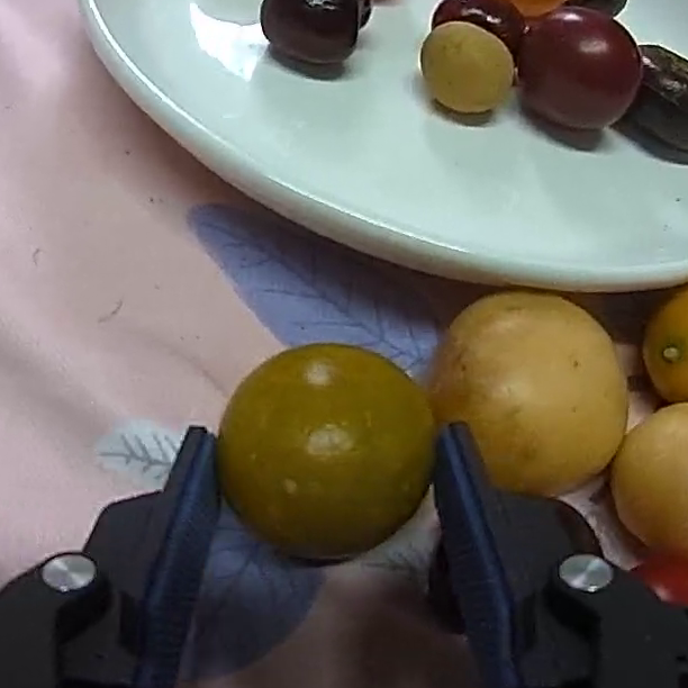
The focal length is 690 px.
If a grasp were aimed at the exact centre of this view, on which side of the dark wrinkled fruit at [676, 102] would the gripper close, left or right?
Left.

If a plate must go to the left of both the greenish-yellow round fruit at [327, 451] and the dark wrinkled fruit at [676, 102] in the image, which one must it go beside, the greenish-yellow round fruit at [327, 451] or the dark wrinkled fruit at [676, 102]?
The greenish-yellow round fruit.

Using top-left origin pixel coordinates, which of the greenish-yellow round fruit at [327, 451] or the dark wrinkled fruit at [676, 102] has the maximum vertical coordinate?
The greenish-yellow round fruit.

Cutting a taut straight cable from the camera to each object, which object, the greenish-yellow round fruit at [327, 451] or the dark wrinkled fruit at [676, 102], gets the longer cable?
The dark wrinkled fruit.

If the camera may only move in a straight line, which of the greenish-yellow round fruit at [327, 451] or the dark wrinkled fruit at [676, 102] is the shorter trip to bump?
The greenish-yellow round fruit.

